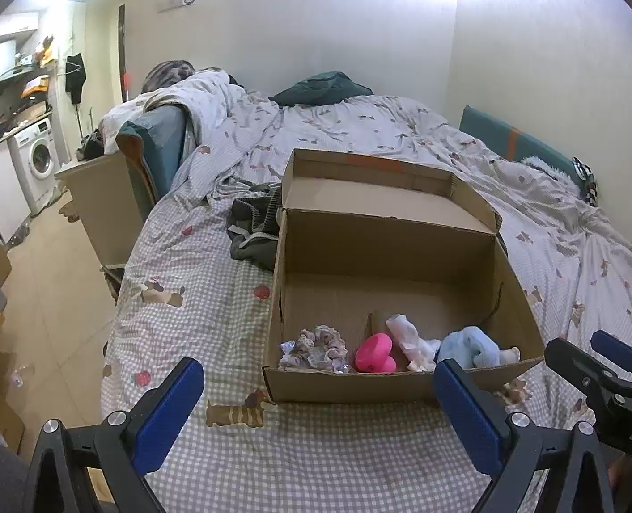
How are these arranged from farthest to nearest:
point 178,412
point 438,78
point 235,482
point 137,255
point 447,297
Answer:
point 438,78
point 137,255
point 447,297
point 235,482
point 178,412

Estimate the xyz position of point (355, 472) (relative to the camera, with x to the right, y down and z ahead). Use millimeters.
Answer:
(35, 190, 187)

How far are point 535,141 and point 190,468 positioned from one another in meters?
1.578

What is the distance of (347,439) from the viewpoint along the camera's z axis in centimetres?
22.0

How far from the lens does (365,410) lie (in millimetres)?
245

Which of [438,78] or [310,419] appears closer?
[310,419]

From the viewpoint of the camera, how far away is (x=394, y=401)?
9.72 inches

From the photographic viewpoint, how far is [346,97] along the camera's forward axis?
4.453ft

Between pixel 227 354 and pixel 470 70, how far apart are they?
1981 millimetres

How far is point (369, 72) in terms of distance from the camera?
1.444 meters

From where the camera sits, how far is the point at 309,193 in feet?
1.195

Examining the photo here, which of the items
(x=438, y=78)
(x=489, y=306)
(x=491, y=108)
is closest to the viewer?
(x=489, y=306)

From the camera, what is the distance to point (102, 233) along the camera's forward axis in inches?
29.51

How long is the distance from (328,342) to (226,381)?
0.117 metres

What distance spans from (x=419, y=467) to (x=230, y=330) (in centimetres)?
26.1

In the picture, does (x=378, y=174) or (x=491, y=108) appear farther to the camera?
(x=491, y=108)

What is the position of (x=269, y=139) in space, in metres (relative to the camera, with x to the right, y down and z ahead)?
(-0.165, -0.421, 0.913)

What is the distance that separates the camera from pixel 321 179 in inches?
17.43

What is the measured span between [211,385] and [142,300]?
0.181m

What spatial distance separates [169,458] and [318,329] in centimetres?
20.8

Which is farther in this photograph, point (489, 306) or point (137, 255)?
point (137, 255)

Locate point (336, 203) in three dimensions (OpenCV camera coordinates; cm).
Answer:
(2.5, -6.6, 33.6)

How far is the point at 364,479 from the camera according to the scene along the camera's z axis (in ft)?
0.591
